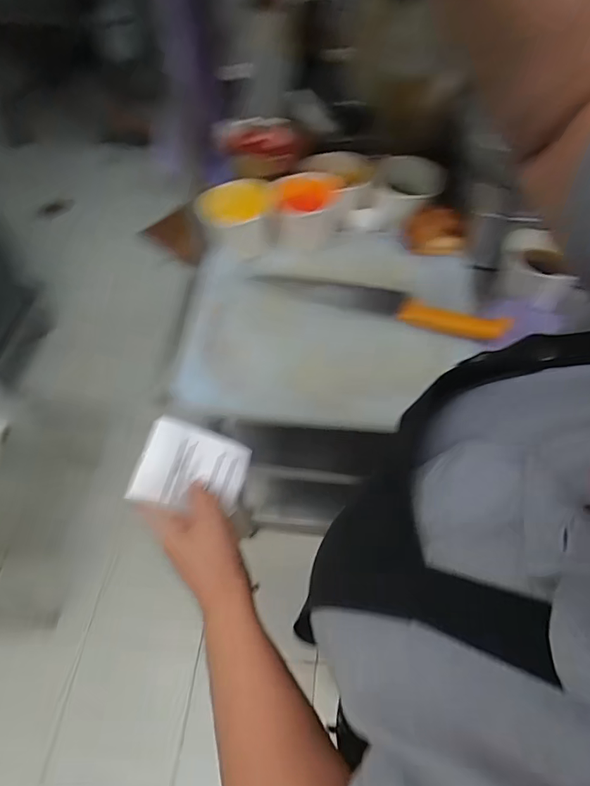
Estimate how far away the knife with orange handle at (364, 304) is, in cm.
69.0
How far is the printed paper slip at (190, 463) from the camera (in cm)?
44.4
